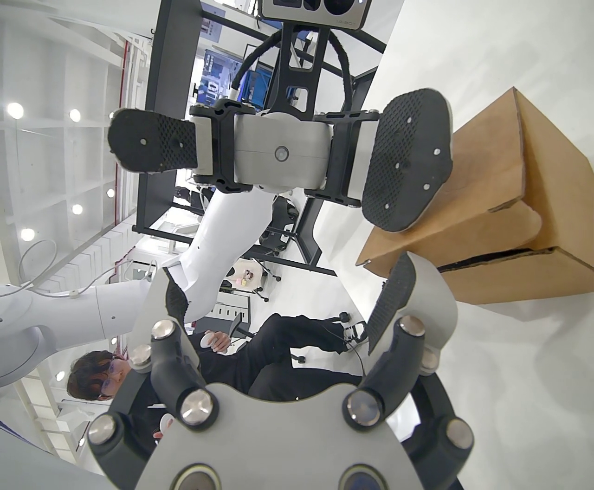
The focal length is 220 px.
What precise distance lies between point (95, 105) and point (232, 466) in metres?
5.115

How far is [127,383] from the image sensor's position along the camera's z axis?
0.066 m

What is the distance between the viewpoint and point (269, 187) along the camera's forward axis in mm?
144

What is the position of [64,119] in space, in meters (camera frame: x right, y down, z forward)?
(-3.198, -1.772, 2.901)

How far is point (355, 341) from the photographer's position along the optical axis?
37.80 inches

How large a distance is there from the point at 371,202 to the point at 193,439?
11.4 centimetres

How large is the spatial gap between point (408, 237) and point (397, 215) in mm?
12

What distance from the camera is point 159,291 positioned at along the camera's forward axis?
0.096m

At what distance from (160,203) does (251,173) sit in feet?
2.669

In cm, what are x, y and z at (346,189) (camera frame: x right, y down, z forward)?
(3.4, -3.2, 13.4)

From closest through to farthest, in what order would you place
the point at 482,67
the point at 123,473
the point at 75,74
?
the point at 123,473, the point at 482,67, the point at 75,74

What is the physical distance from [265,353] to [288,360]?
0.106m

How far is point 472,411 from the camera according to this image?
147 mm

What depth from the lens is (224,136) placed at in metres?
0.122

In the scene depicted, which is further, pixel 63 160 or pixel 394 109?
pixel 63 160

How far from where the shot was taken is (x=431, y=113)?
82mm

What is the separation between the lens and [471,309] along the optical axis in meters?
0.166

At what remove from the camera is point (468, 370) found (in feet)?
0.517

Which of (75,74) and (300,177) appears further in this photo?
(75,74)

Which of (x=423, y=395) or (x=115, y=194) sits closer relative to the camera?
(x=423, y=395)

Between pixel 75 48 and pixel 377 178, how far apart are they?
4710mm

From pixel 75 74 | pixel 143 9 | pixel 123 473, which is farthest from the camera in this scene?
pixel 75 74

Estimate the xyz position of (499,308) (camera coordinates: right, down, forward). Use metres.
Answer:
(0.147, 0.045, 0.149)
